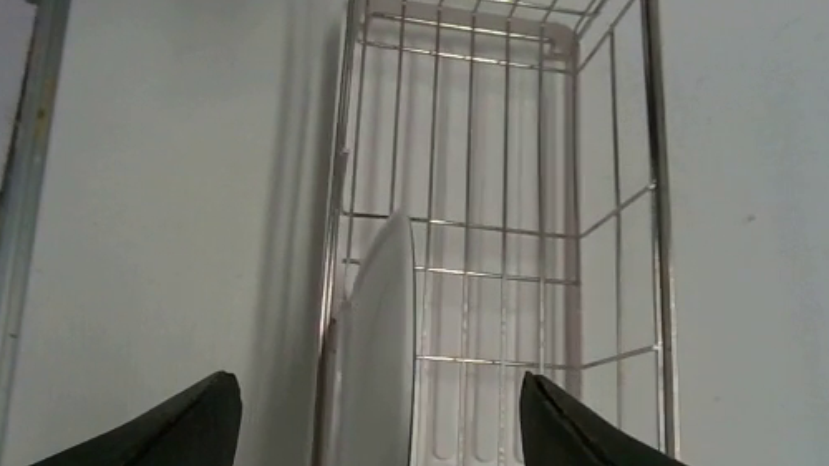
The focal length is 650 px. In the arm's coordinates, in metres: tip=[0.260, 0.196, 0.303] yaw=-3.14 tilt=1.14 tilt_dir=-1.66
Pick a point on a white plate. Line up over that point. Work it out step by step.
White plate: at (367, 461)
Going straight down, the gripper lands at: (341, 424)
Error right in the picture ≈ 0.008 m
Error up in the picture ≈ -0.014 m
Picture right, in the arm's axes = (cos(yaw), sin(yaw)) = (cos(-3.14), sin(-3.14)) = (-1.000, -0.002)
Picture up, in the arm's axes = (-sin(yaw), cos(yaw)) = (0.002, -1.000)
Move = error right · picture right + error up · picture up = 0.008 · (-1.000, -0.002) + (-0.014) · (0.002, -1.000) = (-0.008, 0.014) m
New position = tip + move = (0.260, 0.196) + (-0.008, 0.014) = (0.252, 0.210) m
Distance to move = √((-0.008)² + 0.014²) = 0.016 m
Lined up already (within 0.02 m)? 0.016 < 0.02, so yes
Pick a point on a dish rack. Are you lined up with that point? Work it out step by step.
Dish rack: at (499, 110)
Going straight down, the gripper lands at: (341, 424)
Error right in the picture ≈ 0.128 m
Error up in the picture ≈ 0.254 m
Picture right, in the arm's axes = (cos(yaw), sin(yaw)) = (cos(-3.14), sin(-3.14)) = (-1.000, -0.002)
Picture up, in the arm's axes = (-sin(yaw), cos(yaw)) = (0.002, -1.000)
Move = error right · picture right + error up · picture up = 0.128 · (-1.000, -0.002) + 0.254 · (0.002, -1.000) = (-0.127, -0.254) m
New position = tip + move = (0.260, 0.196) + (-0.127, -0.254) = (0.133, -0.058) m
Distance to move = √((-0.127)² + (-0.254)²) = 0.284 m
Lined up (within 0.02 m)? 0.284 ≥ 0.02, so no
